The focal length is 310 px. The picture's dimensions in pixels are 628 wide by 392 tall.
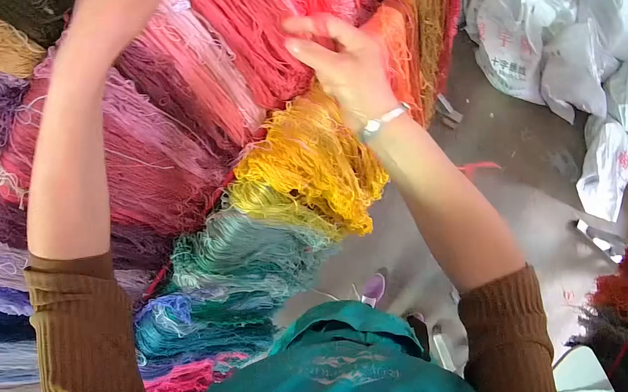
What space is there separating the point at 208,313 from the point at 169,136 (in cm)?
31.1

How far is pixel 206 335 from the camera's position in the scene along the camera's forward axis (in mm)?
520

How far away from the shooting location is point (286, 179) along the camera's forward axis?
431 millimetres

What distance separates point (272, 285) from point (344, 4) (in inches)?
21.88

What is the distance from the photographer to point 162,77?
0.955 feet

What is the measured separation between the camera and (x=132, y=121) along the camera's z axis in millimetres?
296

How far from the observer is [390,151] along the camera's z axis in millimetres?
269

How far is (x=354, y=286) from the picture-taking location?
1329 millimetres

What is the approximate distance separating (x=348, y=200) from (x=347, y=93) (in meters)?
0.34

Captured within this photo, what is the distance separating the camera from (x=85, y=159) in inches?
7.36

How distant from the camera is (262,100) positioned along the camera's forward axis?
1.385 feet

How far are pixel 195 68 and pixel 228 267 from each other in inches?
11.49

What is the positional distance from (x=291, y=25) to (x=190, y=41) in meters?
0.11

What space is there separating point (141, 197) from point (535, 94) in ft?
5.17

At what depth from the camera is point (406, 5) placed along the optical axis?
432 millimetres

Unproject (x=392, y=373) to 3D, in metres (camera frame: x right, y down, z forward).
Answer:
(0.076, 0.163, 0.243)

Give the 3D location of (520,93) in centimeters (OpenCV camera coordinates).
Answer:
(100.9, -48.6, 117.2)

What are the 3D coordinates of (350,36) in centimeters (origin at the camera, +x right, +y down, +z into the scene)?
(3.7, -15.0, 25.9)
